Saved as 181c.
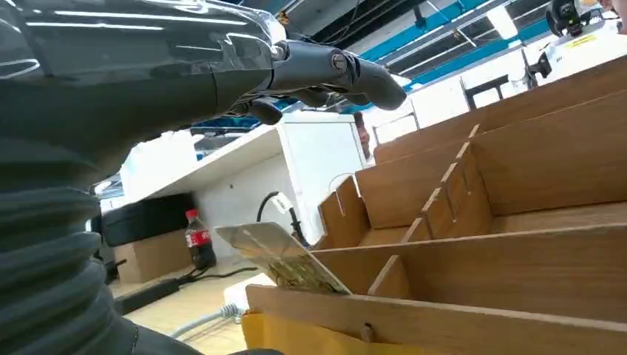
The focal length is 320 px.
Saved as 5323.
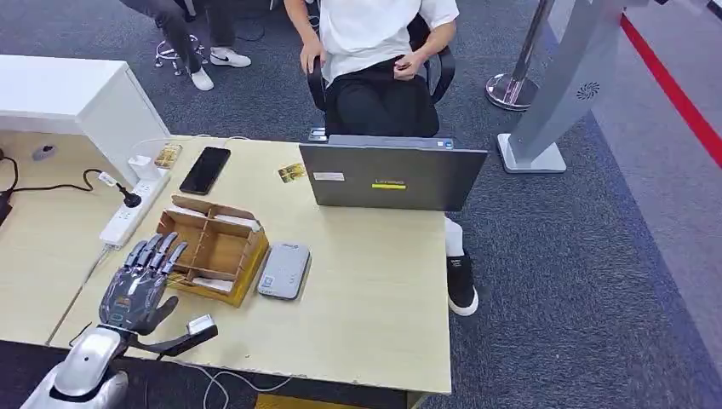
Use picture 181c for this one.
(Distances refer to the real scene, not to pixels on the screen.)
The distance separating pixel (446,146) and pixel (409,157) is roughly 0.030 m.
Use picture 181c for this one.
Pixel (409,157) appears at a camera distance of 0.244 m.
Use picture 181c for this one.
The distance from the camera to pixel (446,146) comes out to 0.221 m.
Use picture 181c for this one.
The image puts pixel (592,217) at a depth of 0.157 m.
